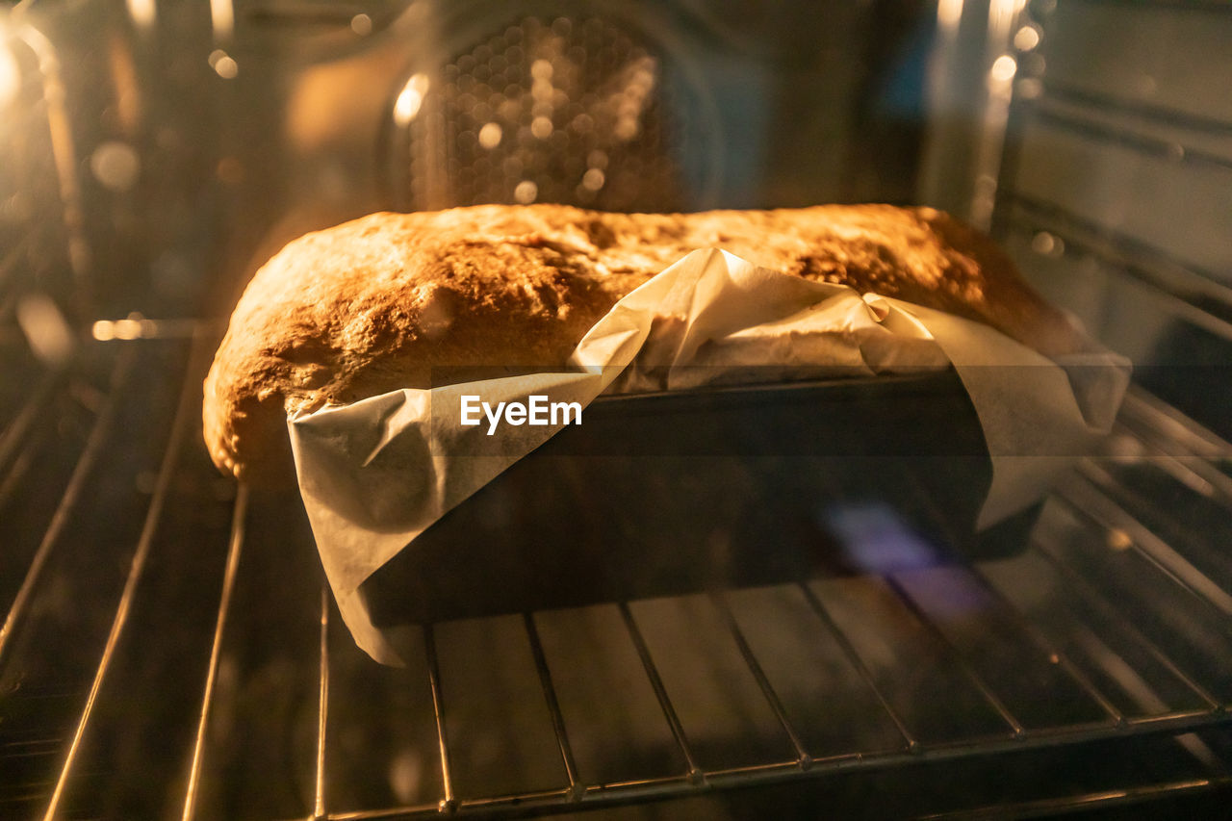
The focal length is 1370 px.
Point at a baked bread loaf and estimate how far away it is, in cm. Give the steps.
Position in the image: (542, 297)
Edges: (222, 341), (992, 242)
Span in pixels = sqrt((992 - 222)^2 + (341 - 242)^2) = 776 px
Actual span ≈ 27.8 cm
Depth = focal length * actual span / span in pixels = 1370 * 27.8 / 776 = 49.1 cm
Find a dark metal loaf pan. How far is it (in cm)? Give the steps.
Position in the image: (711, 500)
Edges: (361, 588), (982, 450)
Span in pixels = sqrt((982 - 361)^2 + (588 - 450)^2) = 636 px
Actual span ≈ 22.3 cm
Depth = focal length * actual span / span in pixels = 1370 * 22.3 / 636 = 48.0 cm
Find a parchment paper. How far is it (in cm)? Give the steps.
Position in the image: (682, 347)
Edges: (300, 465), (1120, 360)
Span in pixels = sqrt((1120 - 300)^2 + (465 - 360)^2) = 827 px
Actual span ≈ 28.6 cm
Depth = focal length * actual span / span in pixels = 1370 * 28.6 / 827 = 47.4 cm
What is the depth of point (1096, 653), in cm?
48.7
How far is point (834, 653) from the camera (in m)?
0.49
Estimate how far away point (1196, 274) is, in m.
0.55
